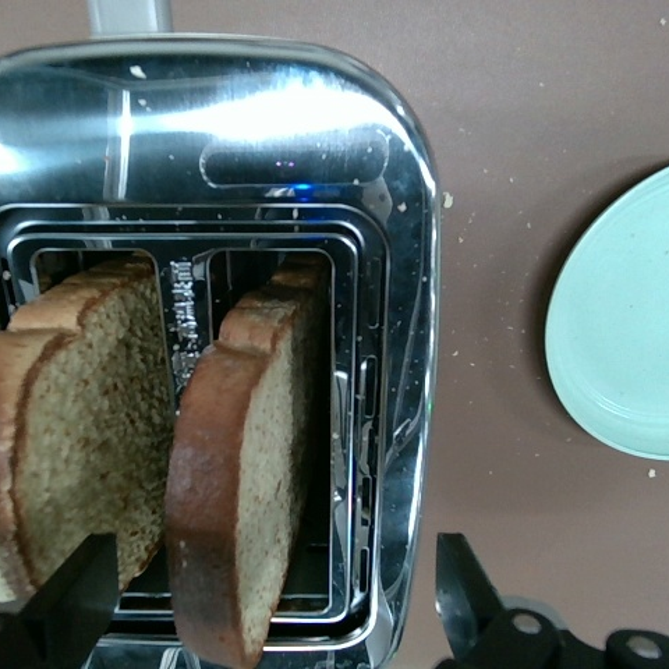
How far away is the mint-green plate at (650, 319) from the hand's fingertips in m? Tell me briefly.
Looks like 0.298 meters.
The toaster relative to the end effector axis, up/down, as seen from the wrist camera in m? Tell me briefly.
Offset is 0.113 meters up.
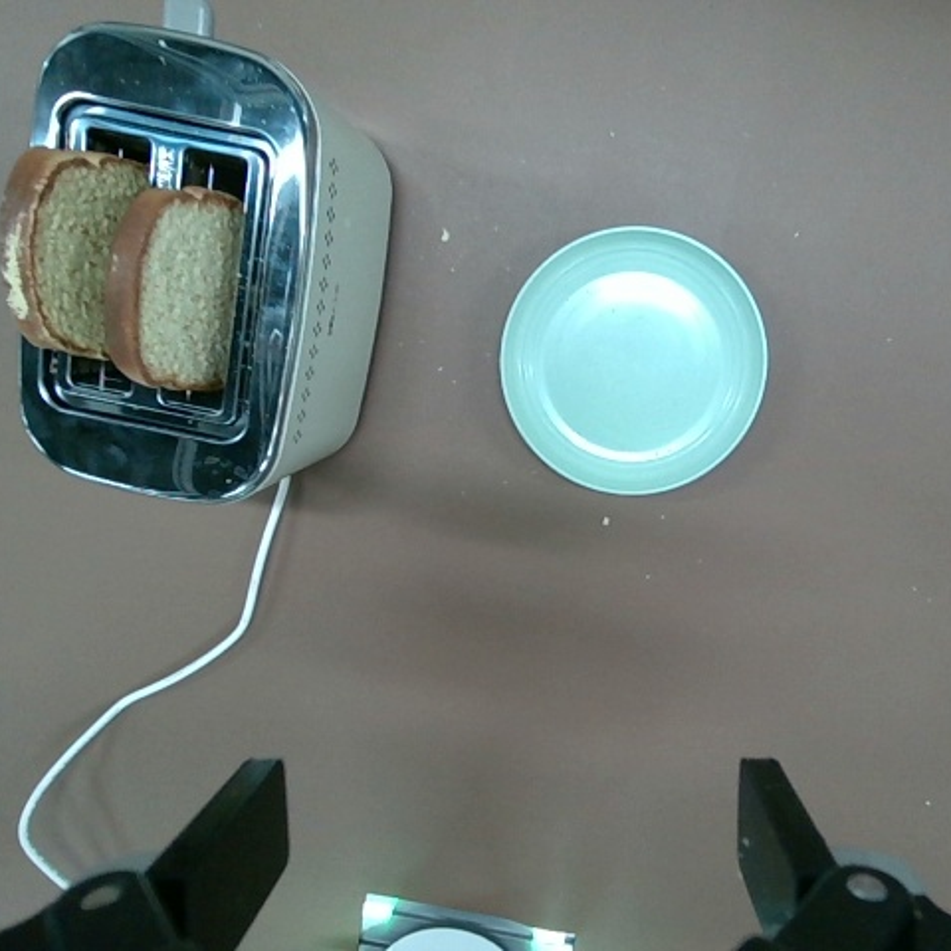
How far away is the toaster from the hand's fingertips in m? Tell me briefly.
Looks like 0.384 meters.
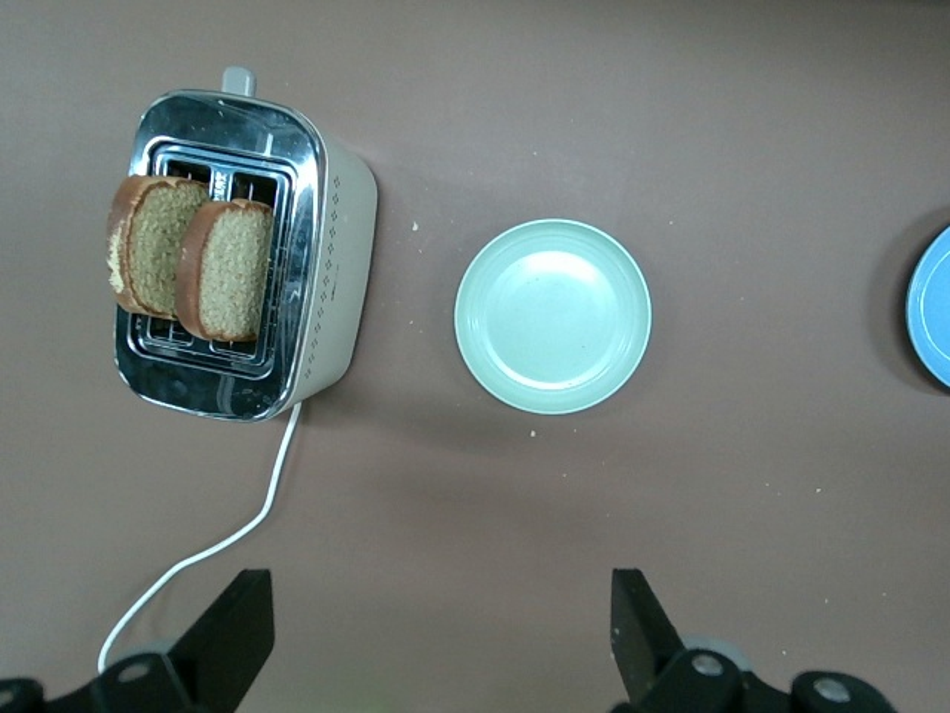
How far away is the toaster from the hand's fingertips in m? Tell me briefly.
Looks like 0.375 meters.
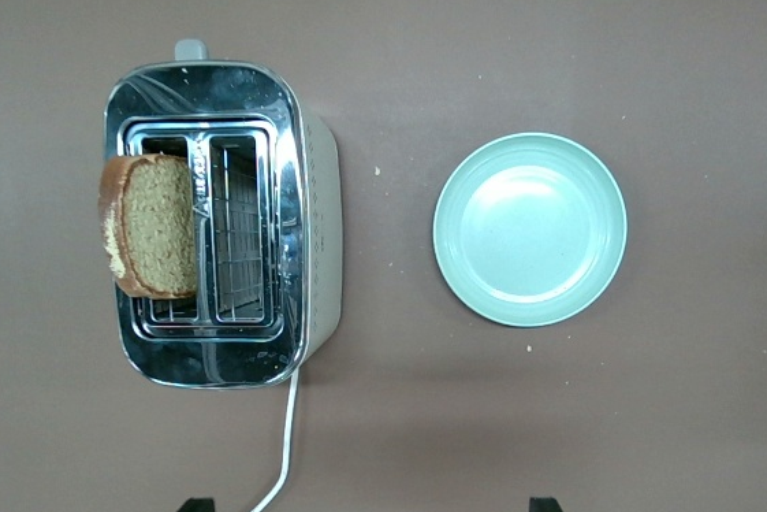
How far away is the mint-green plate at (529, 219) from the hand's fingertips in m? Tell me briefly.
Looks like 0.448 meters.
